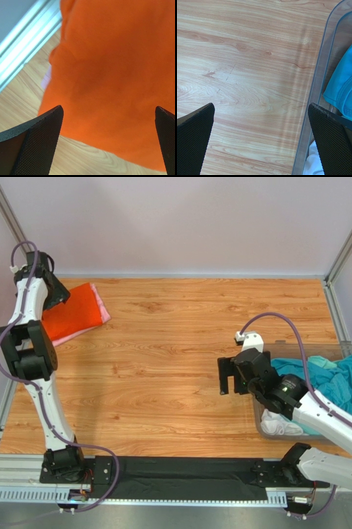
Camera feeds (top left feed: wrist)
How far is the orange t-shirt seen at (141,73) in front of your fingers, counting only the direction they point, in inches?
Close to 3in.

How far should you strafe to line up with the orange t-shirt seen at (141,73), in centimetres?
Approximately 4cm right.

